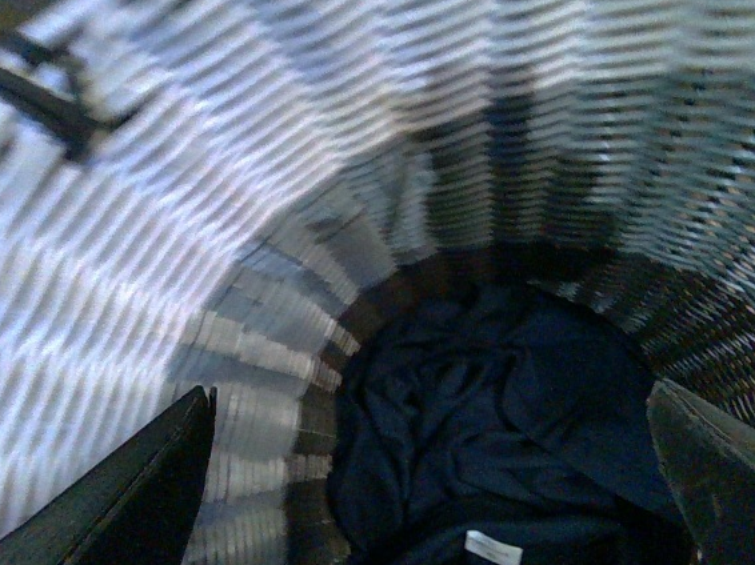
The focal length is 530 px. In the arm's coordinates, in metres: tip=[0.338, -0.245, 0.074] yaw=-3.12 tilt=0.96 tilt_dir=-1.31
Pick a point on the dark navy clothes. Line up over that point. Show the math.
Dark navy clothes: pixel (506, 445)
Spot straight below the gripper: (518, 470)
Error right in the picture ≈ -0.007 m
Error up in the picture ≈ 0.016 m
Picture right, in the arm's axes = (cos(yaw), sin(yaw)) = (cos(-3.12), sin(-3.12)) = (-1.000, -0.022)
Picture up, in the arm's axes = (-sin(yaw), cos(yaw)) = (0.022, -1.000)
Move = error right · picture right + error up · picture up = -0.007 · (-1.000, -0.022) + 0.016 · (0.022, -1.000) = (0.007, -0.016) m
Target = tip + move = (0.338, -0.245) + (0.007, -0.016) = (0.345, -0.261) m
Length of the move = √(0.007² + (-0.016)²) = 0.017 m
Lined up to begin with (within 0.02 m)? 0.017 < 0.02, so yes
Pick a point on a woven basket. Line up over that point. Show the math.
Woven basket: pixel (187, 217)
Spot straight below the gripper: (518, 470)
Error right in the picture ≈ -0.105 m
Error up in the picture ≈ 0.085 m
Picture right, in the arm's axes = (cos(yaw), sin(yaw)) = (cos(-3.12), sin(-3.12)) = (-1.000, -0.022)
Picture up, in the arm's axes = (-sin(yaw), cos(yaw)) = (0.022, -1.000)
Move = error right · picture right + error up · picture up = -0.105 · (-1.000, -0.022) + 0.085 · (0.022, -1.000) = (0.107, -0.083) m
Target = tip + move = (0.338, -0.245) + (0.107, -0.083) = (0.445, -0.328) m
Length of the move = √(0.107² + (-0.083)²) = 0.135 m
Lined up to begin with (within 0.02 m)? 0.135 ≥ 0.02, so no
